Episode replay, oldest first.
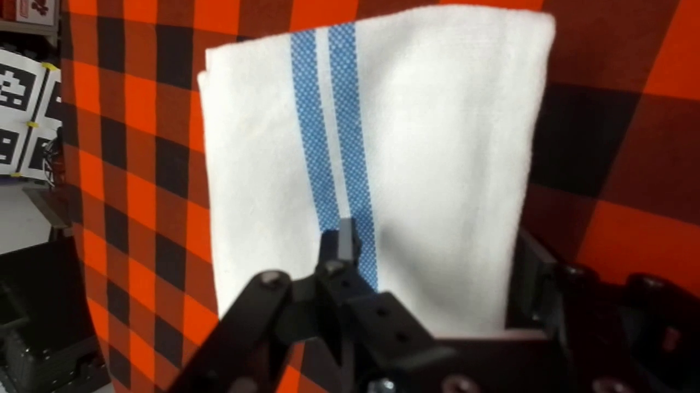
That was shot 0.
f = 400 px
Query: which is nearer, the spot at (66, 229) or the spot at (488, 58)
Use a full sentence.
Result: From the camera's viewpoint, the closer of the spot at (66, 229) and the spot at (488, 58) is the spot at (488, 58).
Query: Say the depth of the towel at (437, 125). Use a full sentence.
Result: Along the camera's viewing axis, the towel at (437, 125) is 142 mm out.
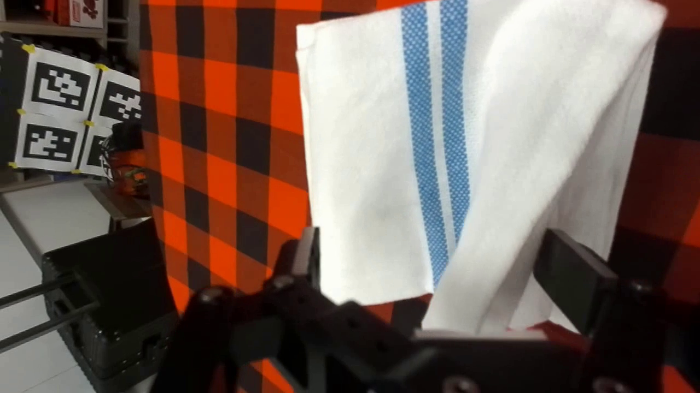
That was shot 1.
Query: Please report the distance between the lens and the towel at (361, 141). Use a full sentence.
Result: The distance from the camera to the towel at (361, 141) comes out to 193 mm.
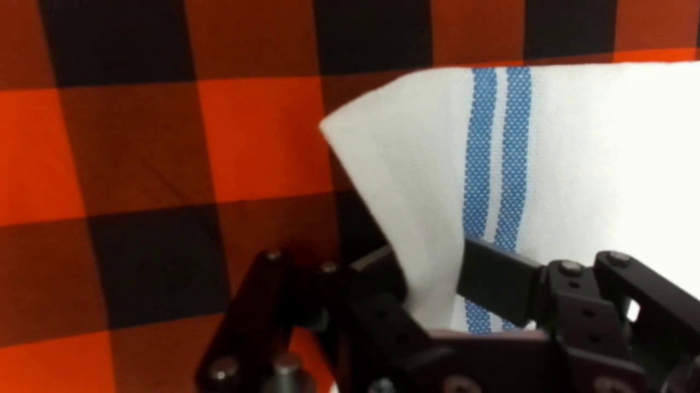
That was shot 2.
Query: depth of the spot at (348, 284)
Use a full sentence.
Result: The photo places the spot at (348, 284) at a depth of 114 mm.
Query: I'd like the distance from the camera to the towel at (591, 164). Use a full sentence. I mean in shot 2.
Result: The distance from the camera to the towel at (591, 164) comes out to 162 mm.
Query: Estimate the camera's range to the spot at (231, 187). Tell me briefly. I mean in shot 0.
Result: The spot at (231, 187) sits 183 mm from the camera.
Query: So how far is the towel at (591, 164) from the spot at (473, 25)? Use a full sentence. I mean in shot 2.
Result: Measured in 3D, the distance from the towel at (591, 164) to the spot at (473, 25) is 74 mm.
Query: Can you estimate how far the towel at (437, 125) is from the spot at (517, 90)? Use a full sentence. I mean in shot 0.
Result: The straight-line distance between the spot at (517, 90) and the towel at (437, 125) is 28 mm.
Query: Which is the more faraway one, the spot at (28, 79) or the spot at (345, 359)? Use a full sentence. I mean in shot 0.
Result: Ranking the spot at (28, 79) and the spot at (345, 359) by depth, the farther comes out as the spot at (28, 79).
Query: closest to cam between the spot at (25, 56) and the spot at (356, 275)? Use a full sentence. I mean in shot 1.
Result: Measured from the camera, the closer of the spot at (25, 56) and the spot at (356, 275) is the spot at (356, 275).
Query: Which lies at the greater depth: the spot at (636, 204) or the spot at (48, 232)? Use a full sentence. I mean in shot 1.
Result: Of the spot at (636, 204) and the spot at (48, 232), the one with the larger depth is the spot at (48, 232).
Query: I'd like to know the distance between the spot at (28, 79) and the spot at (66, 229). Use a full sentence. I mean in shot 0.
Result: As the crow flies, the spot at (28, 79) to the spot at (66, 229) is 580 mm.
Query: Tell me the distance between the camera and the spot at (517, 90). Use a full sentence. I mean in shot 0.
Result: The camera is separated from the spot at (517, 90) by 128 mm.
